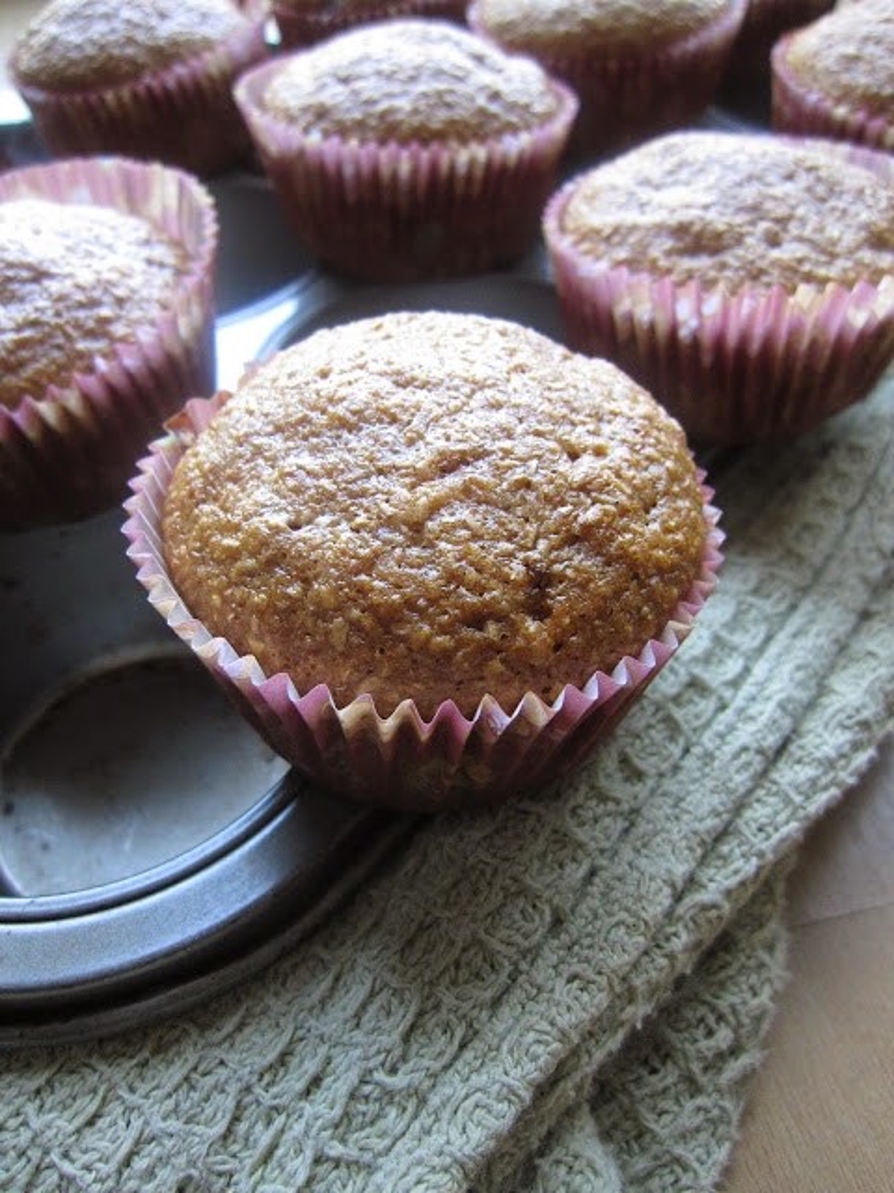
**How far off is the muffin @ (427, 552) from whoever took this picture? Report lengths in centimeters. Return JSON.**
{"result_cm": 17.5}

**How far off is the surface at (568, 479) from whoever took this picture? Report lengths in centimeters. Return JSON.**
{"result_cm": 18.1}

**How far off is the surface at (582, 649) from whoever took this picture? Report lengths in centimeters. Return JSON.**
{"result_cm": 17.5}

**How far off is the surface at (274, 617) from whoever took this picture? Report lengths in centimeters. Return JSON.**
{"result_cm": 17.5}

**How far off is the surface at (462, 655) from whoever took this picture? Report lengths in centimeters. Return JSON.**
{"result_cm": 17.1}

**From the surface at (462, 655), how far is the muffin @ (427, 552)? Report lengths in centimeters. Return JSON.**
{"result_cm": 1.3}

